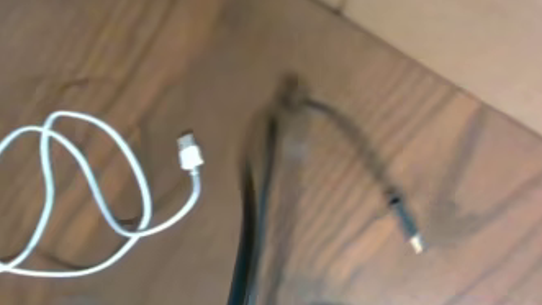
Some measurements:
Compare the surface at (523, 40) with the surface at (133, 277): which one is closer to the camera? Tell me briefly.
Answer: It looks like the surface at (523, 40) is nearer.
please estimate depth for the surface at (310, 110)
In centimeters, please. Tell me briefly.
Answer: Around 41 cm.
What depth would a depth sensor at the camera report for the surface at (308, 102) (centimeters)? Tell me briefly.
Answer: Around 41 cm.
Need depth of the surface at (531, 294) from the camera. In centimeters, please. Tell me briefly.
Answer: Looks like 39 cm.
